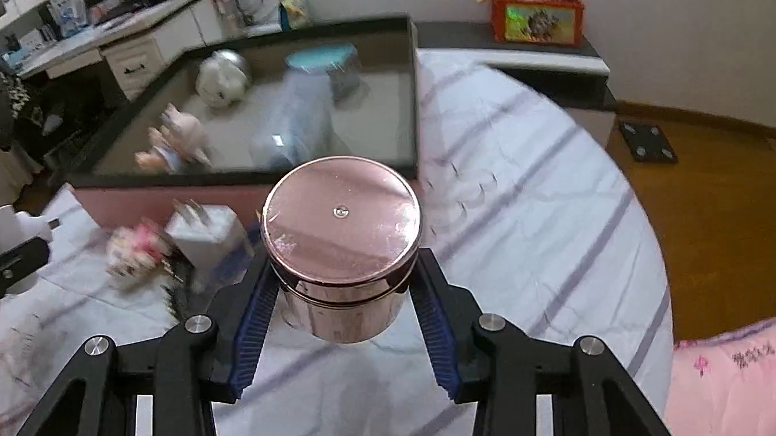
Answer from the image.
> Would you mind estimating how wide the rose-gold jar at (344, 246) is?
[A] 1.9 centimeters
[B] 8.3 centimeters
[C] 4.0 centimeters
C
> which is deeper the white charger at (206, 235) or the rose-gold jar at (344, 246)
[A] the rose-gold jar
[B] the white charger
B
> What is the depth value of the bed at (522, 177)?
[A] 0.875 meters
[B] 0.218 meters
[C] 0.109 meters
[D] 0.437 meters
B
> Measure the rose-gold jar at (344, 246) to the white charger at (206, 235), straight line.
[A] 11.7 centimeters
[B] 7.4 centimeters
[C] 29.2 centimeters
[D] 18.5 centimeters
A
